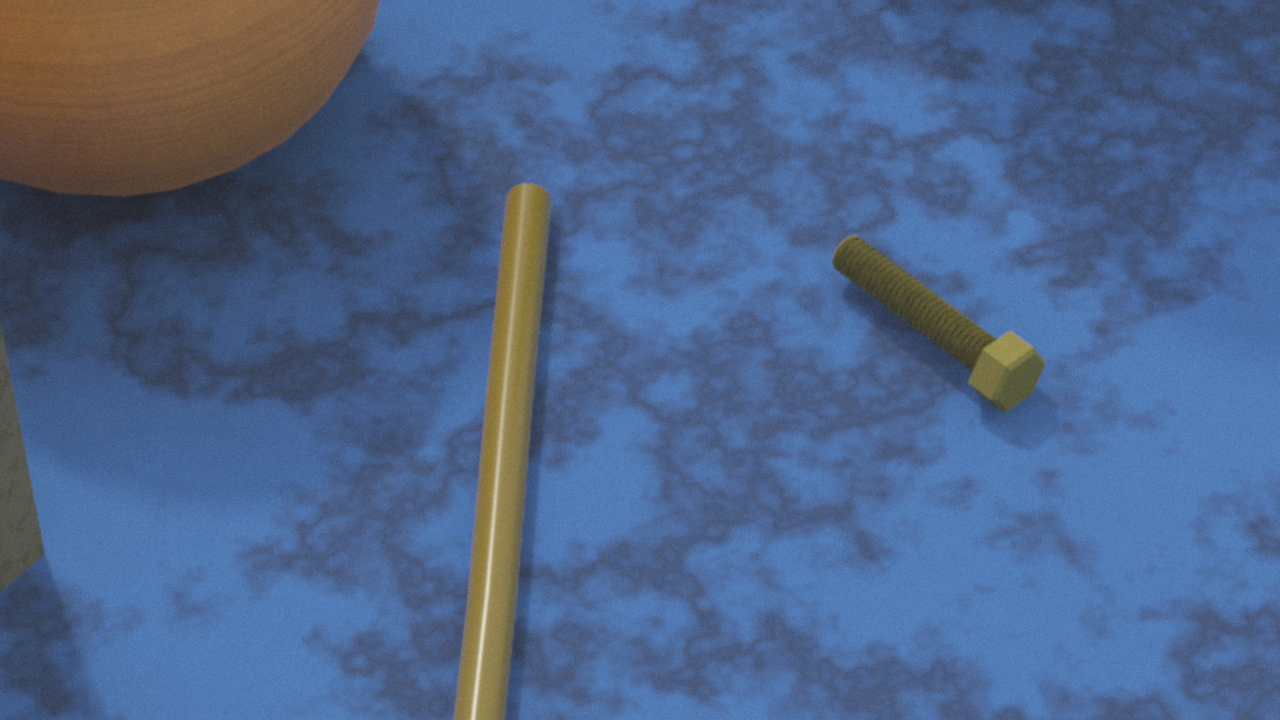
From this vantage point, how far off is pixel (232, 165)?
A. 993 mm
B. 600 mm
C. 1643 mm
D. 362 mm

B.

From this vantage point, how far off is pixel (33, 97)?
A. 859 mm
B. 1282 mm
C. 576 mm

C.

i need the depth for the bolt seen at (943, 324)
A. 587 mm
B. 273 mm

A.

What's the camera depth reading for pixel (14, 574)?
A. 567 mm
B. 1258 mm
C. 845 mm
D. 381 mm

A.

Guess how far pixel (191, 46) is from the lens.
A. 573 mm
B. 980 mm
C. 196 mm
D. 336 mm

A.

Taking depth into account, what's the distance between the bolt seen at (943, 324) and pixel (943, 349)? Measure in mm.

4 mm

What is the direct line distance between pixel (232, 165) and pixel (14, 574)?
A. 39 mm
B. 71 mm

B.

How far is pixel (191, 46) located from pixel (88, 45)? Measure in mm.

14 mm

